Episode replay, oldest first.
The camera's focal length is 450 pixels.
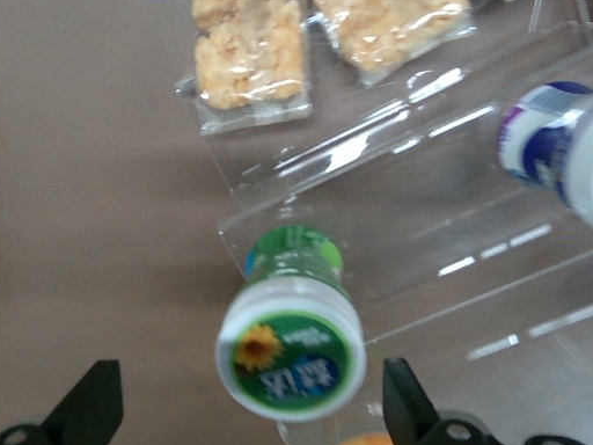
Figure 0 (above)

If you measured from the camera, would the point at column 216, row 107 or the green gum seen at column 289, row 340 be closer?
Of the two, the point at column 216, row 107 and the green gum seen at column 289, row 340, the one nearest the camera is the green gum seen at column 289, row 340.
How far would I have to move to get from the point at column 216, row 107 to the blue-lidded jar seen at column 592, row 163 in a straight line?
Going straight from the point at column 216, row 107 to the blue-lidded jar seen at column 592, row 163 covers 18.1 centimeters.
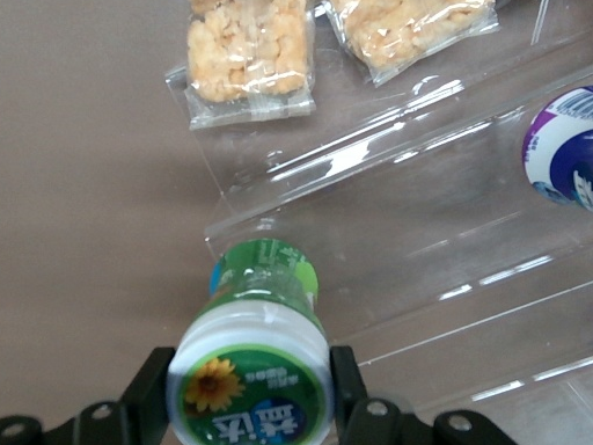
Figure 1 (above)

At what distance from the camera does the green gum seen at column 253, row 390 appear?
From where the picture was taken, the green gum seen at column 253, row 390 is about 13.2 centimeters away.
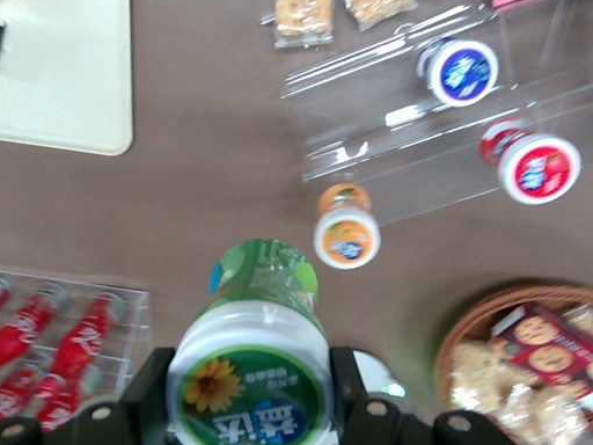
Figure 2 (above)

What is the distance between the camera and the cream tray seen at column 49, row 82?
From the look of it, the cream tray seen at column 49, row 82 is 58.1 centimeters from the camera.
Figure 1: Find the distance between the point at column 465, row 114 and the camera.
The range from the camera to the point at column 465, row 114 is 27.6 centimeters.
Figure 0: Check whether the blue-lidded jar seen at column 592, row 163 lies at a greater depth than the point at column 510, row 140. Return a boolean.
False
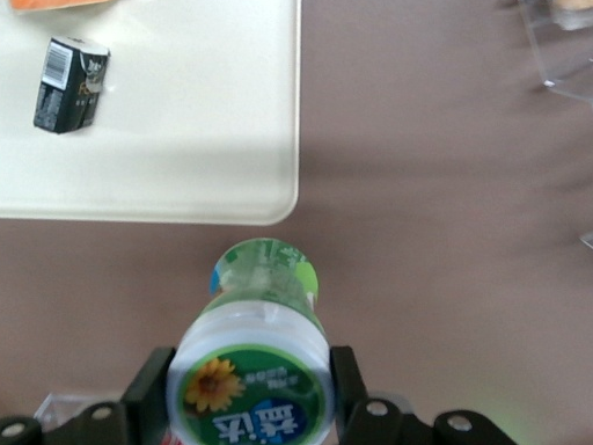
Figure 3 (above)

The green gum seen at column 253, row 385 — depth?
From where the picture was taken, the green gum seen at column 253, row 385 is about 13.6 centimeters away.
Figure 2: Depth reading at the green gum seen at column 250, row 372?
The image puts the green gum seen at column 250, row 372 at a depth of 13.4 centimeters.
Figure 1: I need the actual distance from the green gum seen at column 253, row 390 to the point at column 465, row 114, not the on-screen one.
A string stretched from the green gum seen at column 253, row 390 to the point at column 465, row 114 would measure 21.9 centimeters.
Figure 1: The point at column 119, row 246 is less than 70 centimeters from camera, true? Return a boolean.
True
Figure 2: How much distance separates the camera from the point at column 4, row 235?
The point at column 4, row 235 has a depth from the camera of 69.1 centimeters.
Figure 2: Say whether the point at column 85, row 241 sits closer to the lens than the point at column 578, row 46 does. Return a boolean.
False
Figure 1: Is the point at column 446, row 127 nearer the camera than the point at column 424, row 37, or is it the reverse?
Looking at the point at column 446, row 127 and the point at column 424, row 37, what sits nearer the lens is the point at column 424, row 37.
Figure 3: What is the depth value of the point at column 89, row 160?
In camera coordinates, the point at column 89, row 160 has a depth of 41.9 centimeters.
